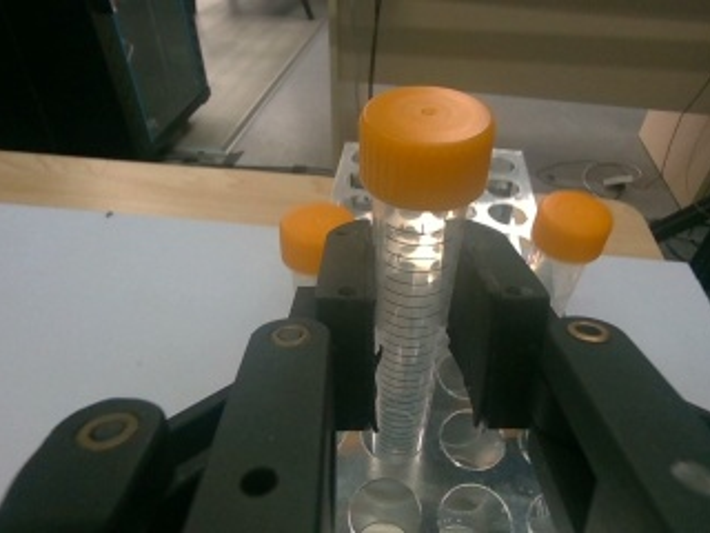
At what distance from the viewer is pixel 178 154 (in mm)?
1741

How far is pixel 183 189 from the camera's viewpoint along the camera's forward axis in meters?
0.41

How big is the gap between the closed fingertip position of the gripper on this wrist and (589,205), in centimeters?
6.3

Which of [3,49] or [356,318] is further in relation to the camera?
[3,49]

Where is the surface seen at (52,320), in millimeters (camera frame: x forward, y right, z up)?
(276, -169, -30)

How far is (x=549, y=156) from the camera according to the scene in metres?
1.76

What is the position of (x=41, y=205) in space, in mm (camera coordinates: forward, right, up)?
(394, -250, 49)

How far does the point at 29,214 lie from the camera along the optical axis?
13.82 inches

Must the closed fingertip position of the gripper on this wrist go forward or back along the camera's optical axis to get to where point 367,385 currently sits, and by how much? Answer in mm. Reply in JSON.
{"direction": "back", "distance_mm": 32}

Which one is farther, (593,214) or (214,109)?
(214,109)

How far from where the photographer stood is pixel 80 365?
25.3 centimetres

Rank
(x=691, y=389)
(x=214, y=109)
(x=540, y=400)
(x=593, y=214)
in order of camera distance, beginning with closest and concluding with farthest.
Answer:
1. (x=540, y=400)
2. (x=593, y=214)
3. (x=691, y=389)
4. (x=214, y=109)

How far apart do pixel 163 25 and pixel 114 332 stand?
1.62 meters

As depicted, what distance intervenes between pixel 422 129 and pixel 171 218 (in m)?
0.32

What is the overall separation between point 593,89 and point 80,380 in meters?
1.39

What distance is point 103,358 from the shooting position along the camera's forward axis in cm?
25.7

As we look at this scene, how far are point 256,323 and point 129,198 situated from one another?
0.20m

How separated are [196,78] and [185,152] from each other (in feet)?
1.00

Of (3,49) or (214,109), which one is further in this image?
(214,109)

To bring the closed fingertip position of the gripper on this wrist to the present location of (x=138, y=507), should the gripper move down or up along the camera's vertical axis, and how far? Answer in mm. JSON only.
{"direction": "down", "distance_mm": 19}

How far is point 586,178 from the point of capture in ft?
5.48

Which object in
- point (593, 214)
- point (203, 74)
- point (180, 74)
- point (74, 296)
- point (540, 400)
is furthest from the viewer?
point (203, 74)

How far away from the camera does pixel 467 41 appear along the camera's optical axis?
4.158 feet

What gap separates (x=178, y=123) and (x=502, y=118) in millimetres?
1274

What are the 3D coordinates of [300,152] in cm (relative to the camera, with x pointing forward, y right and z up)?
(176.9, -19.5, 41.6)

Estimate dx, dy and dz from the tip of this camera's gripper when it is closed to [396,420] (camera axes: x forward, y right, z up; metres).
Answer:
(0.001, -0.004, -0.030)

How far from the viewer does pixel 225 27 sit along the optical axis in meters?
2.88
